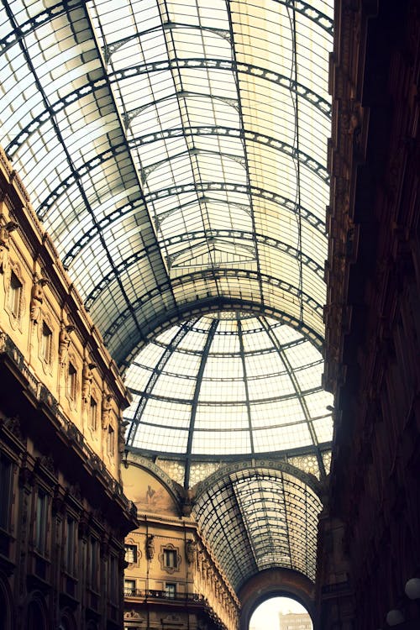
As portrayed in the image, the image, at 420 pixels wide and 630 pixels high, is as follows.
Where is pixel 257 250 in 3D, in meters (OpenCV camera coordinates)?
(3.60, -4.87, 58.72)

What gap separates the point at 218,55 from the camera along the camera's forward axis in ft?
128

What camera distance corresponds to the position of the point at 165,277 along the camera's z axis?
59844 mm

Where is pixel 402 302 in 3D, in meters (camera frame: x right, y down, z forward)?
(5.95, -0.38, 23.91)

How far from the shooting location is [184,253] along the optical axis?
5888cm

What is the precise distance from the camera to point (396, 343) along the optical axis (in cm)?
2572

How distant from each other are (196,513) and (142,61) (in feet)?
172

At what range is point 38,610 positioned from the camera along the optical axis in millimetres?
30047

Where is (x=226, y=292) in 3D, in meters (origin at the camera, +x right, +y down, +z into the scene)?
(1.39, -1.89, 65.75)

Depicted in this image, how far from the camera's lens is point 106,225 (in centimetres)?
4831

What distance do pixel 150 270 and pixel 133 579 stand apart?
24.8m

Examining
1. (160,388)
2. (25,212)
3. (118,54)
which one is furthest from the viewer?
(160,388)

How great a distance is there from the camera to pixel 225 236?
57.2 metres

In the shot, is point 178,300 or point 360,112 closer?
point 360,112

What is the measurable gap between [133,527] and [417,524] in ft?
87.3

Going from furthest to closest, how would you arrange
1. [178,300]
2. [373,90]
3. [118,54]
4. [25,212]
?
[178,300] > [118,54] > [25,212] > [373,90]

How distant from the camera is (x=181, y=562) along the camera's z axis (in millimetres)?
65812

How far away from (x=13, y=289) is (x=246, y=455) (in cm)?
4919

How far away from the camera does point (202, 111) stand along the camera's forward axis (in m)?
44.3

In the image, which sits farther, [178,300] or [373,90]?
[178,300]

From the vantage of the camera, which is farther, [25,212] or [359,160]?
[25,212]

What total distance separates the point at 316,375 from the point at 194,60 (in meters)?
43.9

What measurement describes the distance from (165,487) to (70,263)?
31.5 metres
